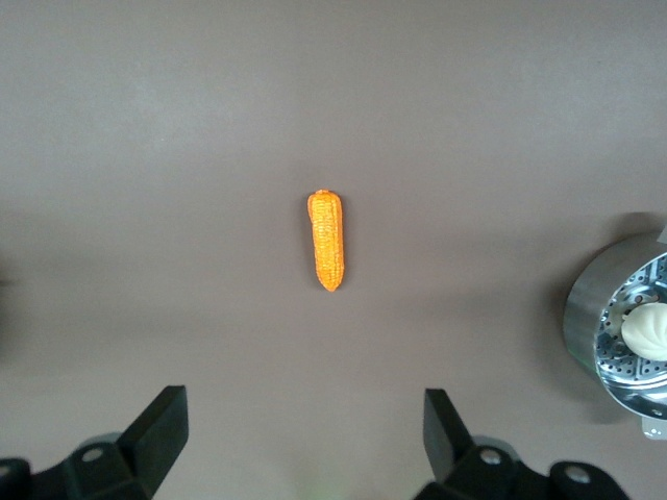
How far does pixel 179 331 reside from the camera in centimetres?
59.2

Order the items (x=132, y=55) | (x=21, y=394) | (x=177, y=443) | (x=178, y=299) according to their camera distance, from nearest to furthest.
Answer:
(x=177, y=443)
(x=132, y=55)
(x=178, y=299)
(x=21, y=394)

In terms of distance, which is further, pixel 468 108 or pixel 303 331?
pixel 303 331

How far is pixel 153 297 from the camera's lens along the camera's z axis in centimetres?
58.0

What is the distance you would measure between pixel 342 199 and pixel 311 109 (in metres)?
0.121

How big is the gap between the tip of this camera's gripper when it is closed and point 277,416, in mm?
503

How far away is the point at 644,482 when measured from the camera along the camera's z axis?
0.632 meters

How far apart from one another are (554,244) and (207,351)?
51.7cm

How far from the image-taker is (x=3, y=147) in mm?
535

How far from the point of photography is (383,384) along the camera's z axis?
0.604m

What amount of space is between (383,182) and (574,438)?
49.5 centimetres

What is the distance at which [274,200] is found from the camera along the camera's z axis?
543 millimetres

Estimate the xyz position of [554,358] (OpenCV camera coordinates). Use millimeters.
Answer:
(321, 157, 587)

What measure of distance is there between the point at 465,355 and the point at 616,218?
278mm

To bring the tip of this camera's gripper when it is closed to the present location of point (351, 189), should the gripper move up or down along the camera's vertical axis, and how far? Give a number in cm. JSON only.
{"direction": "up", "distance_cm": 14.3}

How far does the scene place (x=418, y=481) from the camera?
0.643 meters

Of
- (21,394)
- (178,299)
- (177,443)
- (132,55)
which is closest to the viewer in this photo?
(177,443)

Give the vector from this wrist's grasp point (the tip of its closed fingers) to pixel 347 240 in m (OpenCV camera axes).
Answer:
(0.026, -0.076, 0.390)

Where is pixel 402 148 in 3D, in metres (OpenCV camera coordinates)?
(0.086, -0.134, 0.523)

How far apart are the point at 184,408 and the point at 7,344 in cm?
63.4

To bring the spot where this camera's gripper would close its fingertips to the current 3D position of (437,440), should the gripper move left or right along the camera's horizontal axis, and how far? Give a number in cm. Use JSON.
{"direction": "right", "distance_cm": 4.3}

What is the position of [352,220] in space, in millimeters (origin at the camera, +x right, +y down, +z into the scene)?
(22, -42, 547)

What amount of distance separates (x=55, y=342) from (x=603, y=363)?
81.3 centimetres

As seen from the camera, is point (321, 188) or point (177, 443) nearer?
point (177, 443)

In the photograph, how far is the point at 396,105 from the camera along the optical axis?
1.678 ft

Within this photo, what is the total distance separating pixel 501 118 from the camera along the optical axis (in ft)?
1.679
